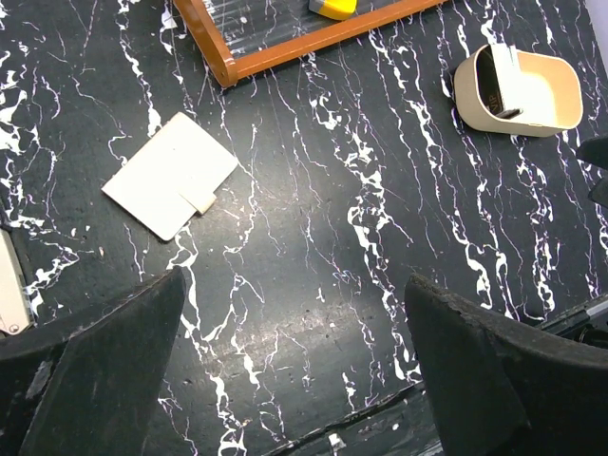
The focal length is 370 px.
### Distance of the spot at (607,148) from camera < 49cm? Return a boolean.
true

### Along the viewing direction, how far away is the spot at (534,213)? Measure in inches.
It's roughly 20.4in from the lens.

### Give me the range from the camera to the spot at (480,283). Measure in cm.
Close to 47.3cm.

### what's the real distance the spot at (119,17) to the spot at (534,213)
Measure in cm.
Best guess: 56.4cm.

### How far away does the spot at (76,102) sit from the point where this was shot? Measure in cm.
I'd say 34.1cm.

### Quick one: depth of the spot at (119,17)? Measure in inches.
That's 14.3in.

